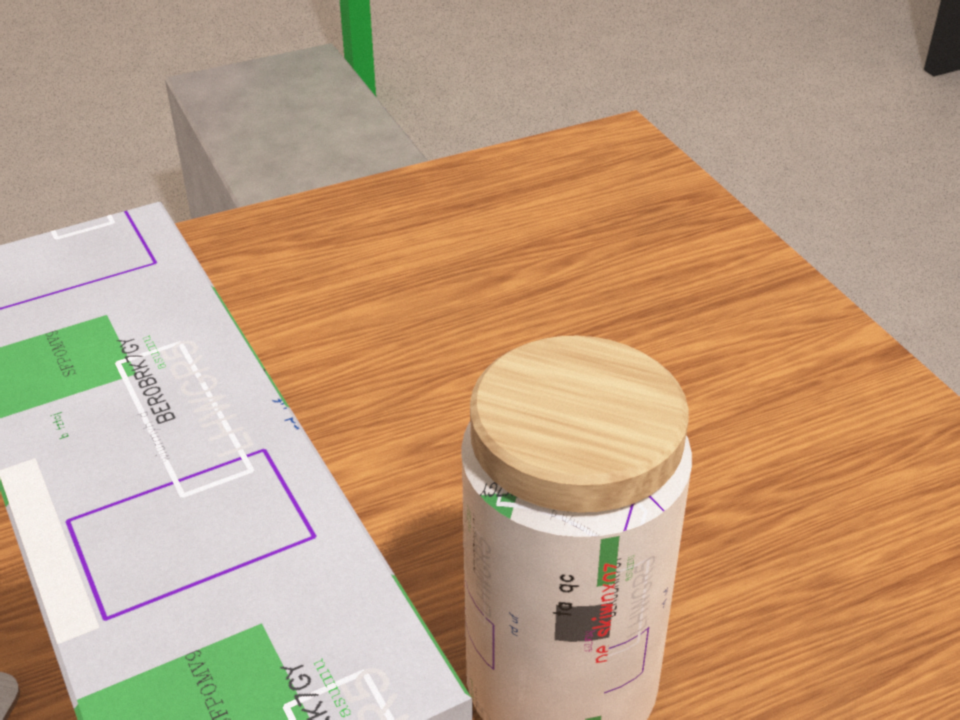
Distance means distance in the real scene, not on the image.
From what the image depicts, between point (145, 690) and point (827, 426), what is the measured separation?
0.418 meters

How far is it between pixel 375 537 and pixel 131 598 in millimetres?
303

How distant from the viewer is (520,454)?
0.344 metres

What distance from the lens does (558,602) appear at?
36.7 centimetres

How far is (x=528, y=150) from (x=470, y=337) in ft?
0.581

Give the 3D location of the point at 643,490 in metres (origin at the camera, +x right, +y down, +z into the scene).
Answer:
(0.046, 0.037, 0.346)

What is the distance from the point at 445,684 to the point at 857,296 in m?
2.042

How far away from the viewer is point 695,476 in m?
0.530

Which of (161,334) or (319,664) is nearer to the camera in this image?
(319,664)

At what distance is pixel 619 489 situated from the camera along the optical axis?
13.41 inches

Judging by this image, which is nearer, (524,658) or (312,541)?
(312,541)

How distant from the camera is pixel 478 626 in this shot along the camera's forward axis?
1.317 feet

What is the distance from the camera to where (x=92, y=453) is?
0.230 meters

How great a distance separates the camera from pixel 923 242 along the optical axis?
2.239 meters

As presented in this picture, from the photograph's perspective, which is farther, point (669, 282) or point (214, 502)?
point (669, 282)

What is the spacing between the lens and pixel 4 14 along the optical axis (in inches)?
117.34

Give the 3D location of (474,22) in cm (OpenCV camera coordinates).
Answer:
(-1.3, -80.0, 293.2)

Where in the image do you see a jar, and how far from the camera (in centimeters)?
[571,529], 34.7 centimeters
